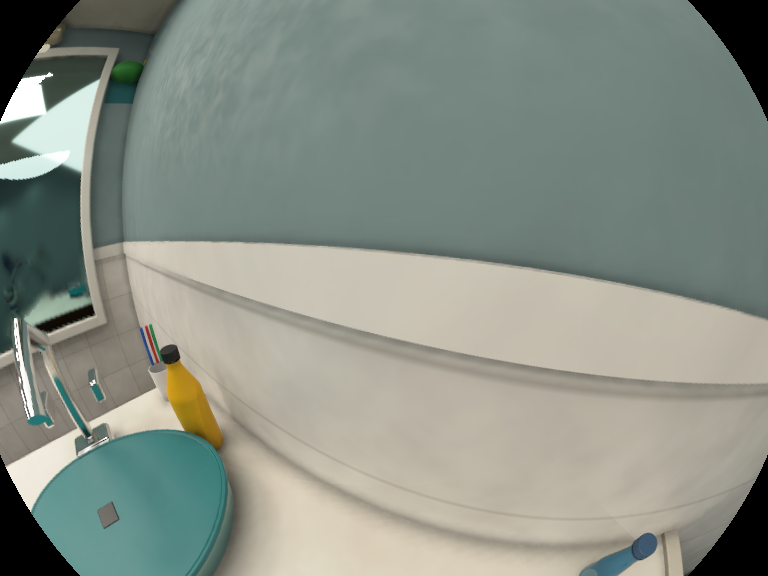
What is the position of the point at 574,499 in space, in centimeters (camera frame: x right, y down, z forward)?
(20.2, 22.5, 14.3)

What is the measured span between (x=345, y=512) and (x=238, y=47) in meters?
0.692

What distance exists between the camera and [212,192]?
10.29 inches

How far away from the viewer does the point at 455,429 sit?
0.186m

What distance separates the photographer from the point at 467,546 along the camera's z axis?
20.6 cm

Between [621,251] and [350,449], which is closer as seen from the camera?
[621,251]

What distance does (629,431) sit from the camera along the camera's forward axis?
0.113m

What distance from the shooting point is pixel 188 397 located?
29.8 centimetres

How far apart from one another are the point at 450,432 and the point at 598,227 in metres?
0.193

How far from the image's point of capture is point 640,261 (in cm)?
9.8

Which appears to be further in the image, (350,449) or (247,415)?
(247,415)

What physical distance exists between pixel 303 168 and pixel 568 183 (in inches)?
7.71

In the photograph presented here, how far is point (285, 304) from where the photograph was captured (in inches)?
8.73

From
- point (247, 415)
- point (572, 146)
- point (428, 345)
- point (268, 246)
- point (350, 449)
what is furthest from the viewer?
point (247, 415)

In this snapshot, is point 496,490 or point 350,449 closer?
point 496,490

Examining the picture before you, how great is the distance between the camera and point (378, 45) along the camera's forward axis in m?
0.132

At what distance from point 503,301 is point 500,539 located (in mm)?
363

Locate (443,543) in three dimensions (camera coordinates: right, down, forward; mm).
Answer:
(84, 360, 217)

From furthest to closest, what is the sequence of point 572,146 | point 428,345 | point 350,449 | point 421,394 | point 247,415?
1. point 247,415
2. point 350,449
3. point 421,394
4. point 428,345
5. point 572,146

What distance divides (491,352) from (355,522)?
341mm

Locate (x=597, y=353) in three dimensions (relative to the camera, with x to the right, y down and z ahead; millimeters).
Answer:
(134, 41, 115)

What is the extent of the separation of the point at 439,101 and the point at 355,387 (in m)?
0.241

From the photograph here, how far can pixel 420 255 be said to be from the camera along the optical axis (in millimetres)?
158
